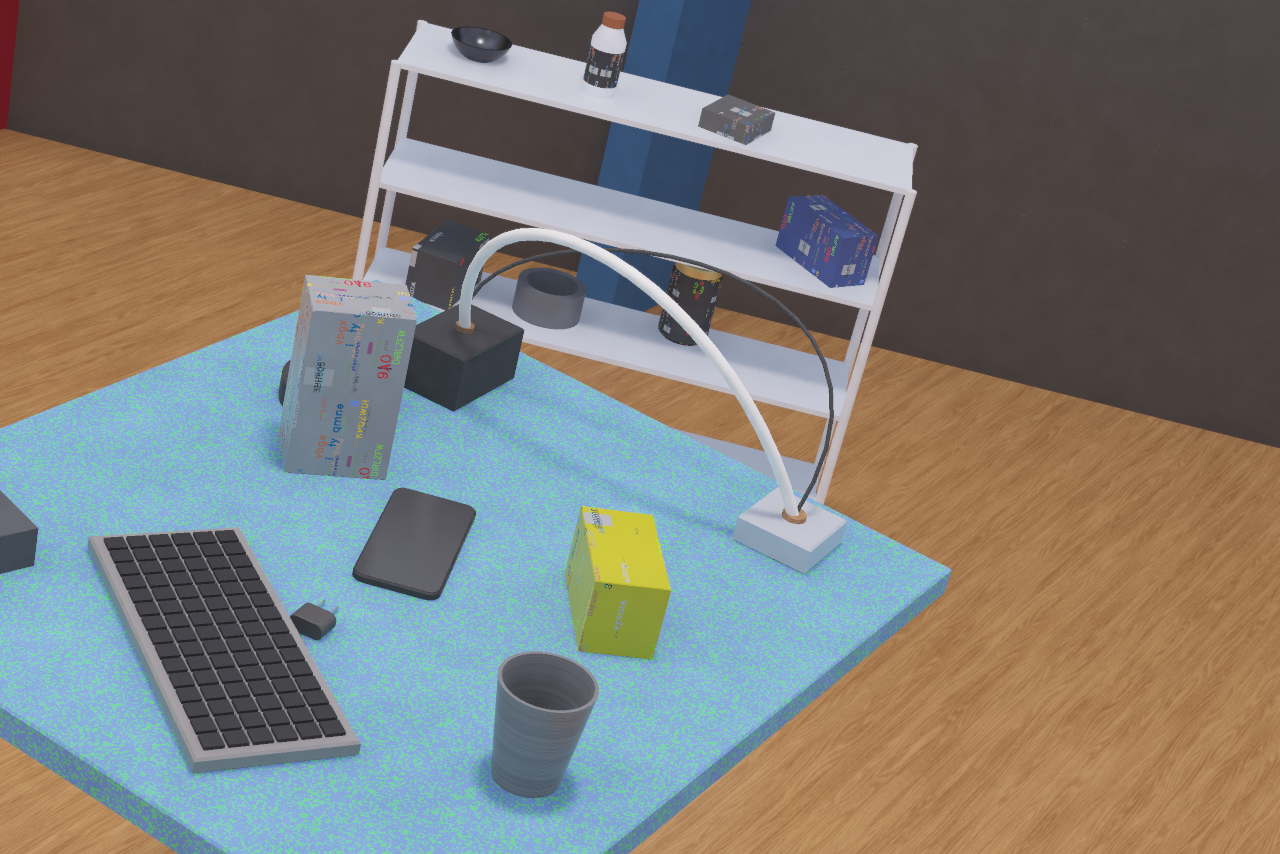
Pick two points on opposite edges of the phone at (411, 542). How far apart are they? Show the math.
True span ≈ 8.0 cm
Opposite edges: (375, 526), (455, 561)
Span in the image = √((455 − 375)² + (561 − 526)²) = 87 px
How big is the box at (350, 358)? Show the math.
True span ≈ 17.8 cm
Opposite edges: (331, 475), (363, 281)
Span in the image = √((363 − 331)² + (475 − 281)²) = 197 px
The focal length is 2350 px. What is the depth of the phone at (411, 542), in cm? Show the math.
Distance from the camera = focal length × true span ÷ span in the image = 2350 × 8.0 ÷ 87 = 216.1 cm
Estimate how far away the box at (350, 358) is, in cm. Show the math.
Distance from the camera = focal length × true span ÷ span in the image = 2350 × 17.8 ÷ 197 = 212.3 cm
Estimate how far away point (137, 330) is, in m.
4.180
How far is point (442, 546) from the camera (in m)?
2.049
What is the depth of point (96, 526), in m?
1.973
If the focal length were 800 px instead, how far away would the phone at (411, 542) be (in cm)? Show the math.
Distance from the camera = focal length × true span ÷ span in the image = 800 × 8.0 ÷ 87 = 73.6 cm
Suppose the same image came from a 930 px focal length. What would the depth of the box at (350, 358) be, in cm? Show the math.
Distance from the camera = focal length × true span ÷ span in the image = 930 × 17.8 ÷ 197 = 84.0 cm
